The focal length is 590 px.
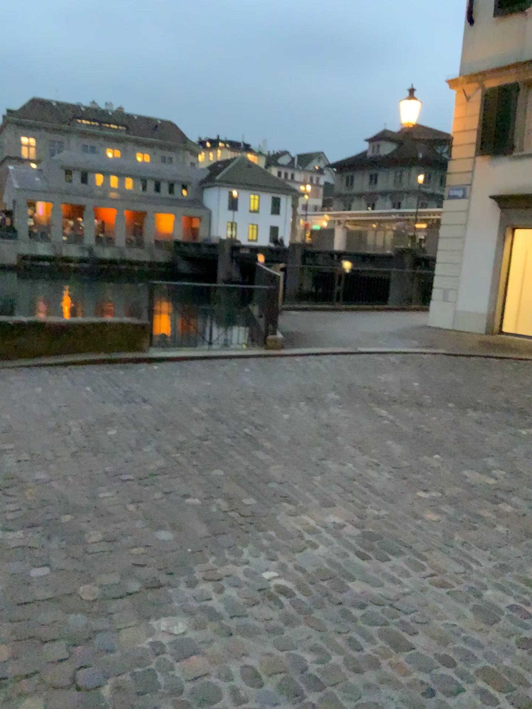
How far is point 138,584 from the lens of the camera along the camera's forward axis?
242cm

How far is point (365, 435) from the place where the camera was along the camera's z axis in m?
4.94

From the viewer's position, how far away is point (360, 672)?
195 centimetres

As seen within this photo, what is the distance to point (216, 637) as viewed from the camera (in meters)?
2.09

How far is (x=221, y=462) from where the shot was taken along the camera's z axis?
4.02m

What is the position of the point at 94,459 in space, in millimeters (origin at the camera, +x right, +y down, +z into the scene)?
(-1141, 756, 3955)

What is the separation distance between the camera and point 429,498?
351cm

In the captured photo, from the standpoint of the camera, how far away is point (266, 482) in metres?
3.70

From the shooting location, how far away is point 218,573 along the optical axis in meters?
2.54

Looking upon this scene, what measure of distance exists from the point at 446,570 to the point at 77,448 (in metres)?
2.64

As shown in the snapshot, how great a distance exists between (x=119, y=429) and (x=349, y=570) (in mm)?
2620

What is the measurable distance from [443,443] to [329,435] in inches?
36.2

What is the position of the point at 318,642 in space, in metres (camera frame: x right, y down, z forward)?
(0.19, 1.05, 2.10)

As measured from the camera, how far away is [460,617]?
2285 mm

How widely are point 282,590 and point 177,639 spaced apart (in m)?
0.52

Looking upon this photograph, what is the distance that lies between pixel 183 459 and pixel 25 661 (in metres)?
2.14

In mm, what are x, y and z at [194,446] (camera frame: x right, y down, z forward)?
(-521, 728, 4340)

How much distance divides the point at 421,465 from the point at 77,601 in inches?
103
